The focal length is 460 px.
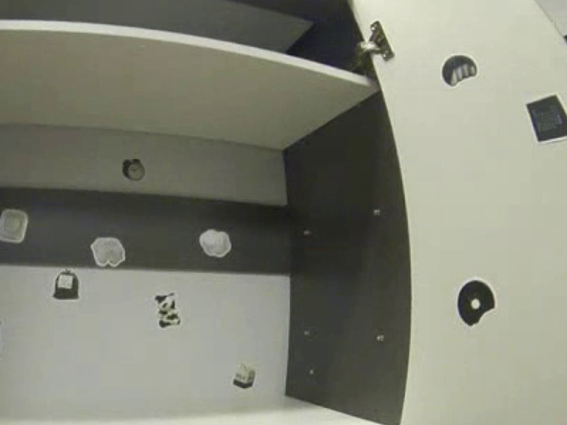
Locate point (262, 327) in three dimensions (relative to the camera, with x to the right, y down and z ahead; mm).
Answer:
(-26, 188, 652)

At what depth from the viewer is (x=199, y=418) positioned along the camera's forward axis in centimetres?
47.4

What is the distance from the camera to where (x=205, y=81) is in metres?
0.514

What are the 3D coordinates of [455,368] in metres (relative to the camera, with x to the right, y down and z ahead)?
(0.169, 0.140, 0.372)

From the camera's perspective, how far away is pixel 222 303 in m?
0.629

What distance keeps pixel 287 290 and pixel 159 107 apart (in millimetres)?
349

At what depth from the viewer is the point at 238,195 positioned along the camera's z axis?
26.74 inches

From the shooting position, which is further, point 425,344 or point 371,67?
point 371,67

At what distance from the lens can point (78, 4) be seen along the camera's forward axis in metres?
0.524

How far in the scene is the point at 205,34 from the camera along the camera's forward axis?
65.0 centimetres

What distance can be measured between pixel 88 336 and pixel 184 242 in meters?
0.196

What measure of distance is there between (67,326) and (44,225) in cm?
15.3

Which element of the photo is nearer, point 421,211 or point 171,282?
point 421,211

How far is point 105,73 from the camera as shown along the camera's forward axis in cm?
46.4

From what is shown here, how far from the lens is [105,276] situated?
0.548 meters

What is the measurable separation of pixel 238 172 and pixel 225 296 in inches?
8.23

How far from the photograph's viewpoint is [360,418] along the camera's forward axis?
0.482 metres

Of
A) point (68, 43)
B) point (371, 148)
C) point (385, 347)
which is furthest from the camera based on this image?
point (371, 148)

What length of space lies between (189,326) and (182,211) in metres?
0.182

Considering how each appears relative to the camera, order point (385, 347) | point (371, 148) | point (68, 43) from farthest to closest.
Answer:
point (371, 148) > point (385, 347) > point (68, 43)

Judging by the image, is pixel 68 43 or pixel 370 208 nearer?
pixel 68 43

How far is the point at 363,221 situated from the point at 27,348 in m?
0.454

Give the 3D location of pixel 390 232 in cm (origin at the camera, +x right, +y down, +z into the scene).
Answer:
(12.0, 2.0, 49.9)
